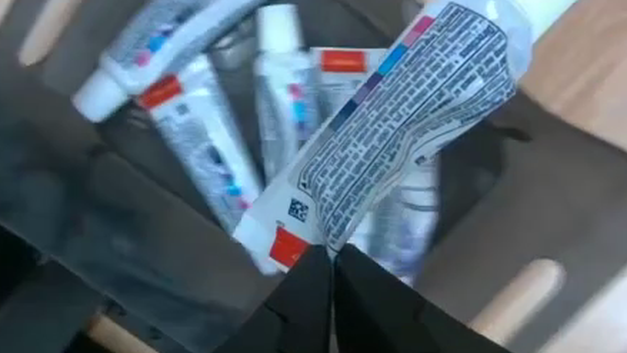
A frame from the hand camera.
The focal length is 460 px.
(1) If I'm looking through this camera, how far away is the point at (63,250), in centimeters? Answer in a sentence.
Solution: The camera is separated from the point at (63,250) by 21.1 cm.
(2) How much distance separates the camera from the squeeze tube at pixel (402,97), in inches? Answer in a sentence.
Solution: The camera sees the squeeze tube at pixel (402,97) at a depth of 4.3 in.
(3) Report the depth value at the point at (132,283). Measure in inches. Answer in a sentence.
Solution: The camera sees the point at (132,283) at a depth of 9.0 in.
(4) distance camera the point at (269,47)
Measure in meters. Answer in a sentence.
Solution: From the lens, the point at (269,47) is about 0.194 m away.
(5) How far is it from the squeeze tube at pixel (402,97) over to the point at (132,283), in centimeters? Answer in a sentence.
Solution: The vector from the squeeze tube at pixel (402,97) to the point at (132,283) has a length of 17.8 cm.
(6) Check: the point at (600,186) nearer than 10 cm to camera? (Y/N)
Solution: N.
